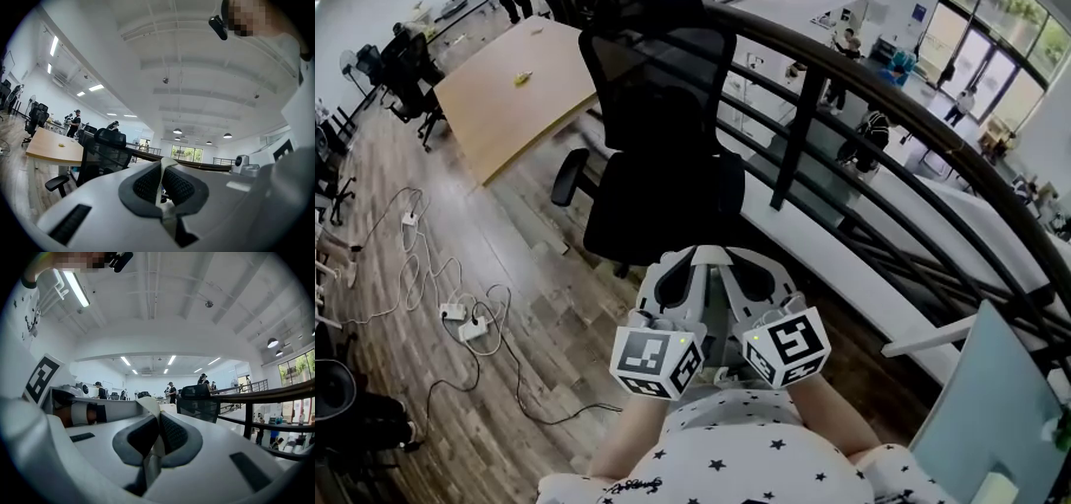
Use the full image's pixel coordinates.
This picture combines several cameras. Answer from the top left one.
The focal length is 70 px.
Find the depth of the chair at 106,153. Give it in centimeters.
Roughly 65.5 cm from the viewpoint.
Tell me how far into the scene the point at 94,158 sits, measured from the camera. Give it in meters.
Approximately 0.584 m.
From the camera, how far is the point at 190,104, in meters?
3.925 m or so.
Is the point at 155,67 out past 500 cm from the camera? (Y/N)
N
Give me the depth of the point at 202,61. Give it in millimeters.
I'd estimate 1765 mm.
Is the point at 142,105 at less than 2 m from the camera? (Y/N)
N
